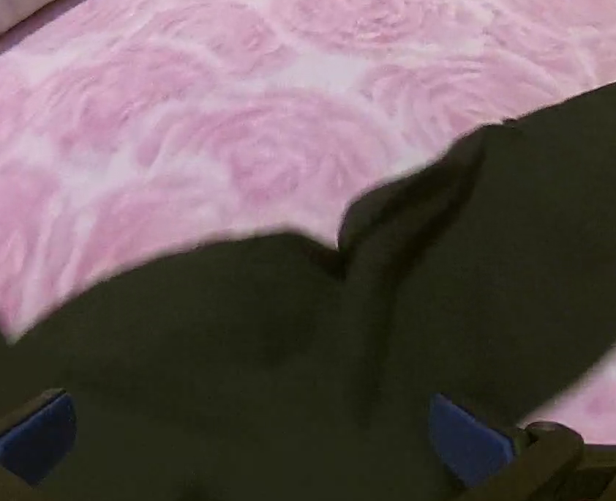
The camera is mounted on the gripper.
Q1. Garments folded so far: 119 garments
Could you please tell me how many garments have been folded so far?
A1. So far, 119 garments have been folded.

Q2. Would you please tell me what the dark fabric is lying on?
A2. The dark fabric is lying on a pink and white patterned cloth.

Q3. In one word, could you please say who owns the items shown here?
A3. Unknown

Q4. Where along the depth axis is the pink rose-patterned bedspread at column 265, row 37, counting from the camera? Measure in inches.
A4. 15.1 inches.

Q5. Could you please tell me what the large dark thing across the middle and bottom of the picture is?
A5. It is a piece of dark fabric with a few folds in it.

